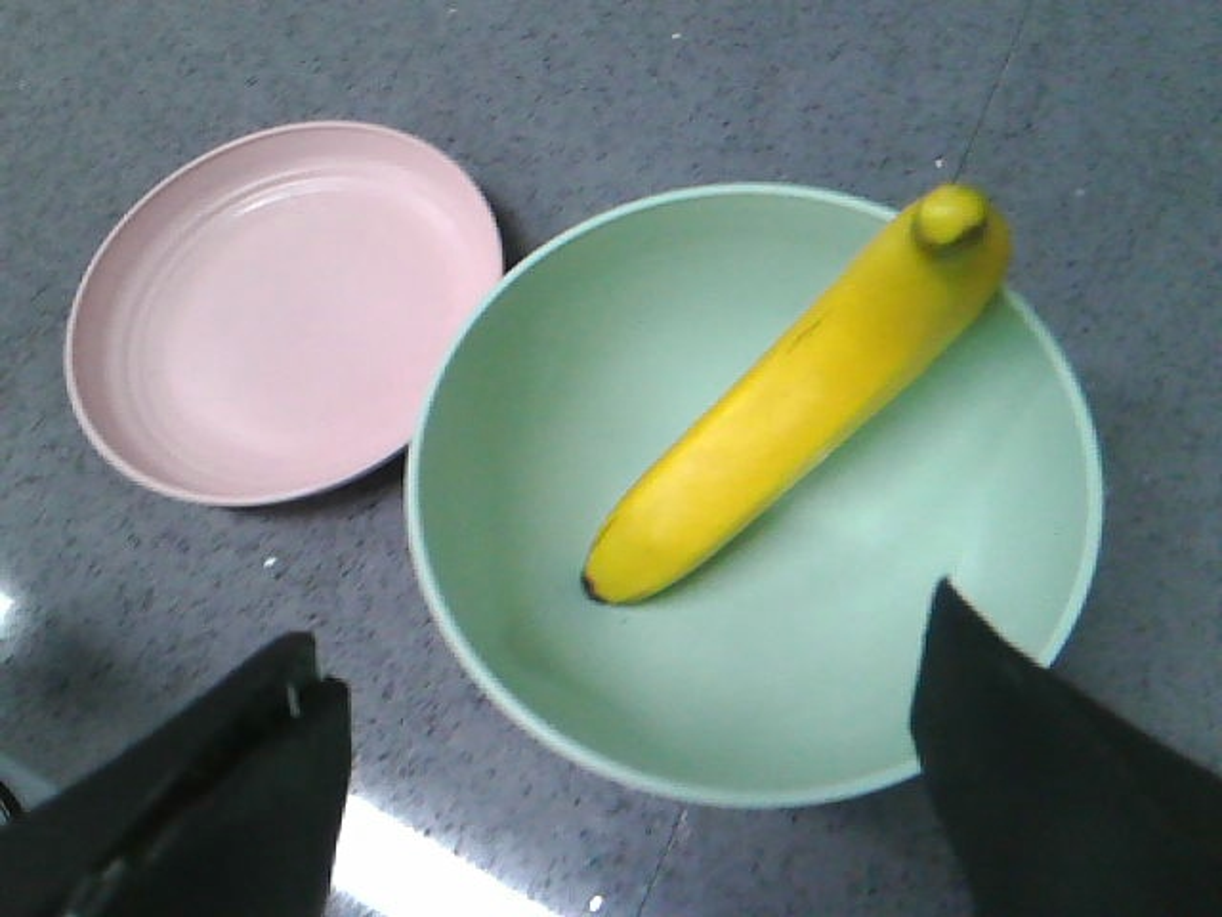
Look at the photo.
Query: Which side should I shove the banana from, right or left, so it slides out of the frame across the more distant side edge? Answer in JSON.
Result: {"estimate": "right"}
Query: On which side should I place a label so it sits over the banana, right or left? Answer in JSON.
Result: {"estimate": "right"}
